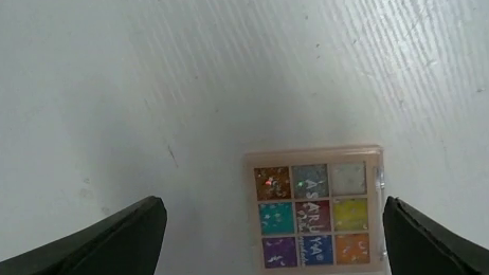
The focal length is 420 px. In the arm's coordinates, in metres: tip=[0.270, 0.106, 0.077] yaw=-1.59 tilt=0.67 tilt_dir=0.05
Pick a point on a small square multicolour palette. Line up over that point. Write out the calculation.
Small square multicolour palette: pixel (315, 198)
Spot straight below the gripper: (285, 167)
Gap right in the picture: about 0.015 m
Gap up in the picture: about -0.016 m
Picture right, in the arm's axes = (cos(yaw), sin(yaw)) = (cos(-1.59), sin(-1.59)) = (-0.019, -1.000)
Picture up, in the arm's axes = (-sin(yaw), cos(yaw)) = (1.000, -0.019)
Move = gap right * picture right + gap up * picture up = 0.015 * (-0.019, -1.000) + (-0.016) * (1.000, -0.019) = (-0.016, -0.015) m
Goal = tip + move = (0.270, 0.106) + (-0.016, -0.015) = (0.254, 0.091) m
Distance to move = sqrt((-0.016)^2 + (-0.015)^2) = 0.022 m
Lined up already (within 0.02 m)? 0.022 >= 0.02, so no
